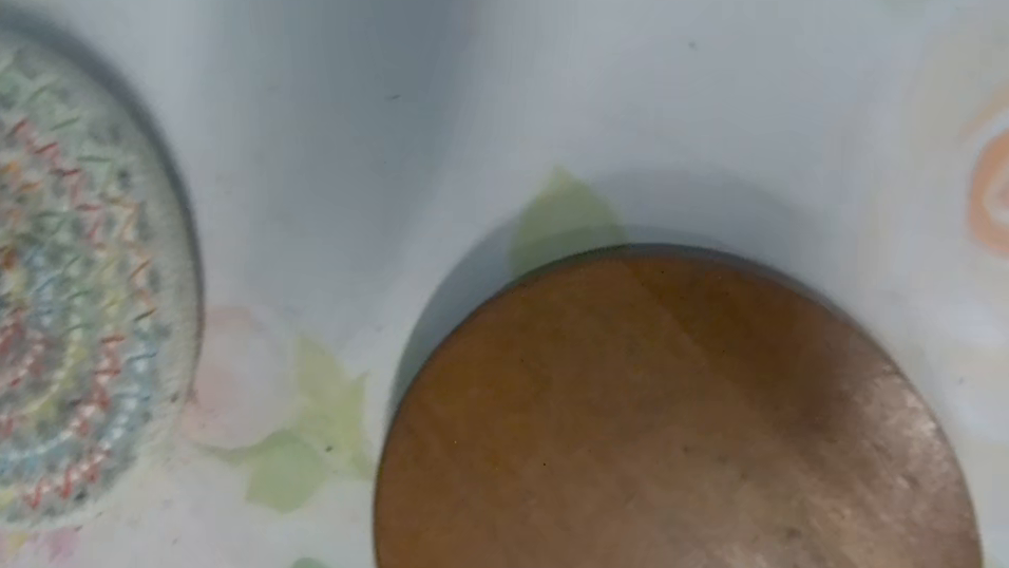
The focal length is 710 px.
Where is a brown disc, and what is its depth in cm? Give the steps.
Position in the image: (669, 461)
Endpoints: (376, 540), (975, 540)
Apparent span = 975 - 376 = 599 px
Actual span: about 10.7 cm
Depth = focal length * actual span / apparent span = 710 * 10.7 / 599 = 12.7 cm
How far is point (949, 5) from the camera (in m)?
0.116
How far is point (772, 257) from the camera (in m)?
0.128
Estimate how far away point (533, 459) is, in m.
0.130
